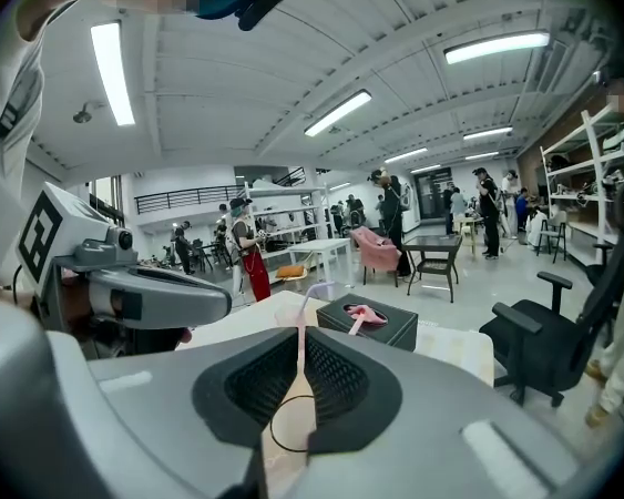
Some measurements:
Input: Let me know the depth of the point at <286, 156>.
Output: Approx. 390.8 cm
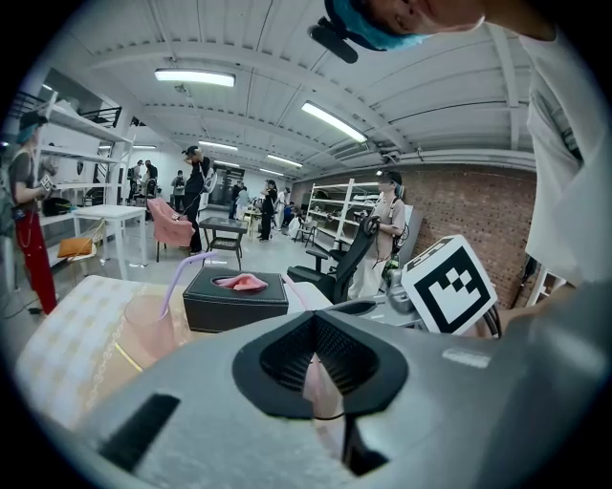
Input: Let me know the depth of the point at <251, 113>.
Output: Approx. 242.5 cm
